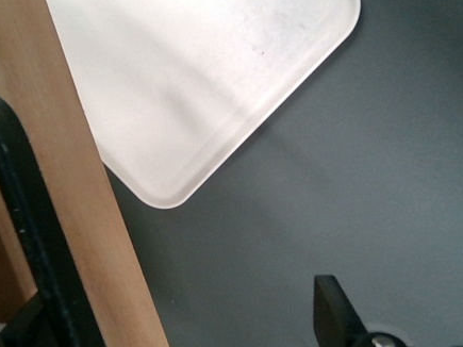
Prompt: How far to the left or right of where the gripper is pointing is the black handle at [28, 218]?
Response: The left/right gap between the gripper fingers and the black handle at [28, 218] measures 41 millimetres to the left.

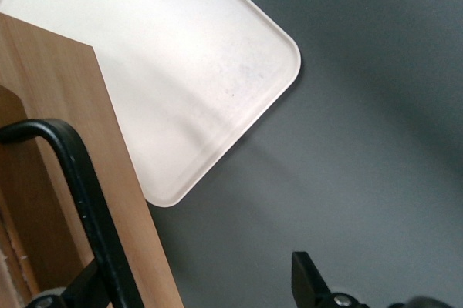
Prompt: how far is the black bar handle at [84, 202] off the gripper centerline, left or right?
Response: Centering the tool tip on the black bar handle at [84, 202] calls for a sideways translation of 45 millimetres to the left.

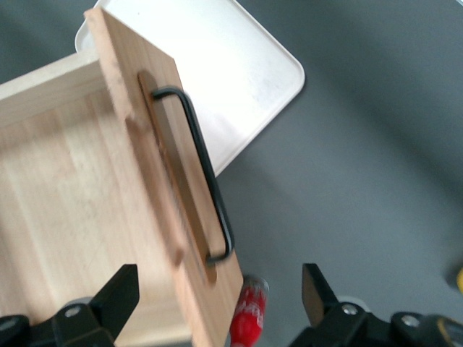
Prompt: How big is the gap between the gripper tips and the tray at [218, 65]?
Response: From the fingertips, the distance to the tray at [218, 65] comes to 416 millimetres.

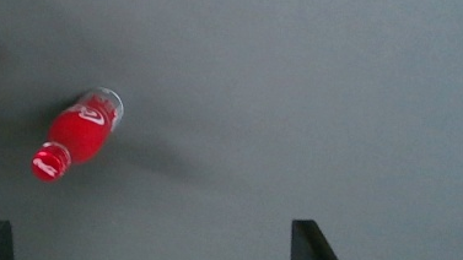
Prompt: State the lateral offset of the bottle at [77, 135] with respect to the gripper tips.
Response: With respect to the gripper tips, the lateral displacement of the bottle at [77, 135] is 83 millimetres to the left.

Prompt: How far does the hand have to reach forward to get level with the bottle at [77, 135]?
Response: In the gripper's forward direction, the gap from the tips to the bottle at [77, 135] measures 282 millimetres.

